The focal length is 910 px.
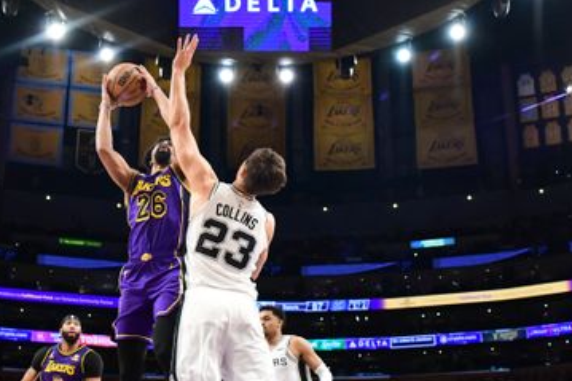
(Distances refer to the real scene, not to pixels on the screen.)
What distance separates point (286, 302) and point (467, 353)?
811 centimetres

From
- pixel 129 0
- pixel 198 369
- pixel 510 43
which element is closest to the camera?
pixel 198 369

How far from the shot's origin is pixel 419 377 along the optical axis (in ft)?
136

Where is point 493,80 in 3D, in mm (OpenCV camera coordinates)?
(8790, -4688, 39185)

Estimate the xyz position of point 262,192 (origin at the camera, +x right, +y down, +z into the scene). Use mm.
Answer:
(-144, 8, 5454)

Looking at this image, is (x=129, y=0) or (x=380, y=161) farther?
(x=380, y=161)

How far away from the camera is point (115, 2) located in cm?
1978

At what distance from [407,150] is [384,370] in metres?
9.77

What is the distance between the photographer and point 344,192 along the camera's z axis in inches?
1681

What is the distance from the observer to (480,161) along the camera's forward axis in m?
40.2

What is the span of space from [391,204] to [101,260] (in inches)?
532

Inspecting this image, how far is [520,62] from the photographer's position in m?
38.4

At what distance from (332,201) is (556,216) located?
9.97 m

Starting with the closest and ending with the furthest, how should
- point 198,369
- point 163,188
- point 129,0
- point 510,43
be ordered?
point 198,369 < point 163,188 < point 129,0 < point 510,43

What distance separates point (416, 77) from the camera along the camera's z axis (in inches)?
1428

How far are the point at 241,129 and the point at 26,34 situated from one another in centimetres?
933

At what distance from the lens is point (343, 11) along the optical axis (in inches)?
820

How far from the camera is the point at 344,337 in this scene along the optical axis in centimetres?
4051

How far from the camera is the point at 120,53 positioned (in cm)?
3192

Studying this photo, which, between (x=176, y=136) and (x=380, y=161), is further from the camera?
(x=380, y=161)

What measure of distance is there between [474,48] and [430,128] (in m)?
4.76

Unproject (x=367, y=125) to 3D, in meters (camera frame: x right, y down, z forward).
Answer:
(3.02, -2.45, 34.27)

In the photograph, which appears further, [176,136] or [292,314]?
[292,314]
